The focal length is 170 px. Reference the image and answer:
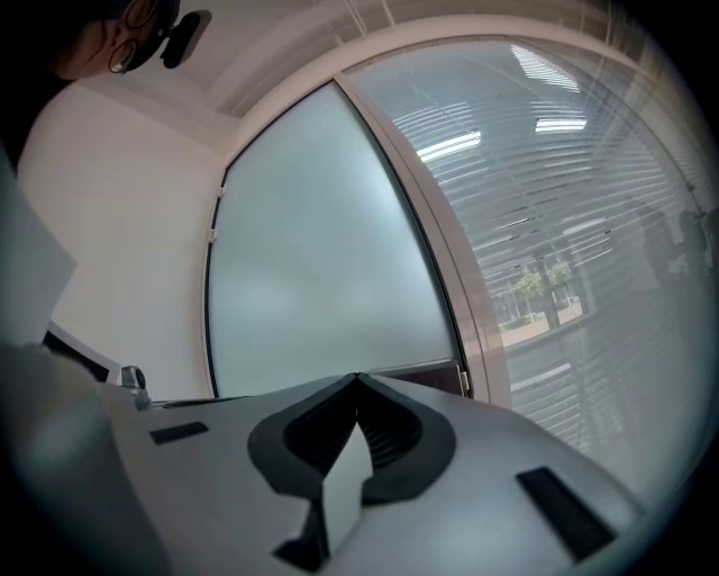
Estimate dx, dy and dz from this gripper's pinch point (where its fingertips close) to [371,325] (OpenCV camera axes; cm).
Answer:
(2.7, 1.5, 19.8)

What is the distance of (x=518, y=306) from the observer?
0.202 m

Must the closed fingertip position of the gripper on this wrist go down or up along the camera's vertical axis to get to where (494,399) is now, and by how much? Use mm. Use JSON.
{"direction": "down", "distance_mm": 118}

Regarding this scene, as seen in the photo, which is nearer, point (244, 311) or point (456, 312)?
point (456, 312)

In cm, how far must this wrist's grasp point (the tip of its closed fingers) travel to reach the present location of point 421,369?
19.8

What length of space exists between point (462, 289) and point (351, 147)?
1.452 feet

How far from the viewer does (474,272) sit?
0.234 m

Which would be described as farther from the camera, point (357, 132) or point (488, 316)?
point (357, 132)

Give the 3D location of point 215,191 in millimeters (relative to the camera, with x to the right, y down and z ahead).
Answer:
(-869, -577, 749)

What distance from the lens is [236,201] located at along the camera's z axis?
625 millimetres

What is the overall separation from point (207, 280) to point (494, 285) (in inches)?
39.56

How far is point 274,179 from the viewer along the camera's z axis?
507mm

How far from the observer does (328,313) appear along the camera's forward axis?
0.345 m

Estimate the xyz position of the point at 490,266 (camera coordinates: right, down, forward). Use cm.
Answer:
(20.3, -3.5, 22.6)

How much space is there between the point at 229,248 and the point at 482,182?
82.1cm

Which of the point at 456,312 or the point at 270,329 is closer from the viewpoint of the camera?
the point at 456,312

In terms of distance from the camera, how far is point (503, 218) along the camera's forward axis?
221 mm

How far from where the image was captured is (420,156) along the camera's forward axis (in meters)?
0.292

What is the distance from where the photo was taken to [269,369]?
15.85 inches

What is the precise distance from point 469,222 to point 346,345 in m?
0.315

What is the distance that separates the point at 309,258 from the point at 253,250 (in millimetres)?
258

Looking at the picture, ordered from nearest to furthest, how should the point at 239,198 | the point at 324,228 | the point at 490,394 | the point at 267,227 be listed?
the point at 490,394, the point at 324,228, the point at 267,227, the point at 239,198

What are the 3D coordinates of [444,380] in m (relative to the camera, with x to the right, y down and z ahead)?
(0.133, 0.147, 0.233)

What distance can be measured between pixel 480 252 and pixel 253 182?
830 mm

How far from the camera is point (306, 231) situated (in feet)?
1.307

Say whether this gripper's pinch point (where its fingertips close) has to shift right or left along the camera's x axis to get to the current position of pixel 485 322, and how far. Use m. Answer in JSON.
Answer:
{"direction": "right", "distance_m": 0.195}

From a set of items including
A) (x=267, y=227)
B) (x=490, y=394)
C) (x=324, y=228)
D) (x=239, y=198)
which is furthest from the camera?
(x=239, y=198)
